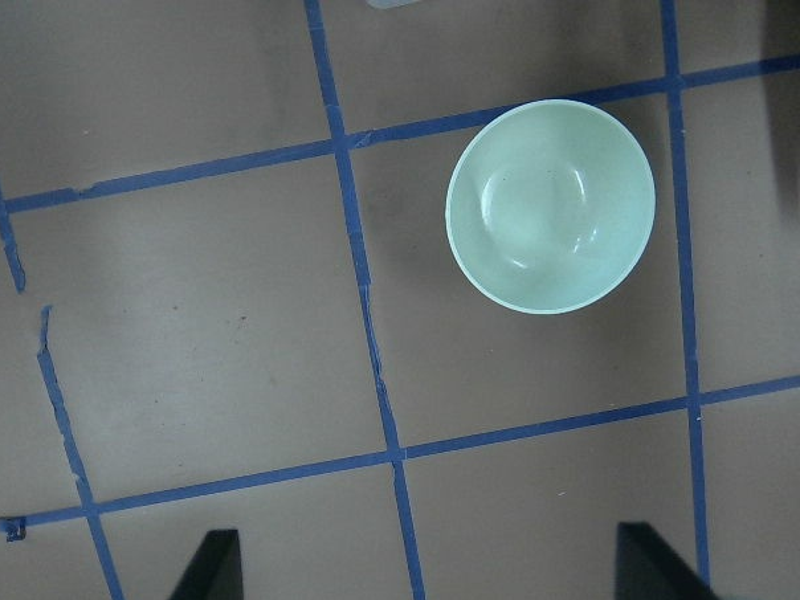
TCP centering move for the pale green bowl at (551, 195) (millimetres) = right by 111, then up by 114
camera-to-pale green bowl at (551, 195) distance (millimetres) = 444
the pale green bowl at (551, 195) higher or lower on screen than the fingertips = higher
